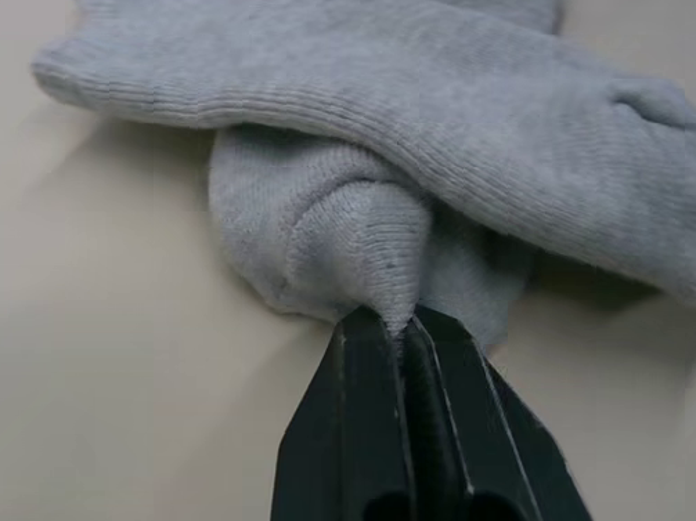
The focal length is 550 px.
**the camera and the spot at pixel x=248, y=286 less than 150 millimetres apart?
1) Yes
2) No**
1

**I'm checking: the spot at pixel x=555, y=43 further than 300 millimetres from the camera?
1) Yes
2) No**
2

**For this image, determine the depth of the spot at pixel x=136, y=80.
1) 112 millimetres
2) 167 millimetres**
1

**Figure out whether the spot at pixel x=390, y=371 or the spot at pixel x=681, y=101 is nearer the camera.
1) the spot at pixel x=390, y=371
2) the spot at pixel x=681, y=101**
1

**From the viewpoint of this shot, is the spot at pixel x=520, y=2 under 300 millimetres away?
1) Yes
2) No**
1

**The spot at pixel x=446, y=371 — depth?
1) 33 millimetres
2) 69 millimetres**
2

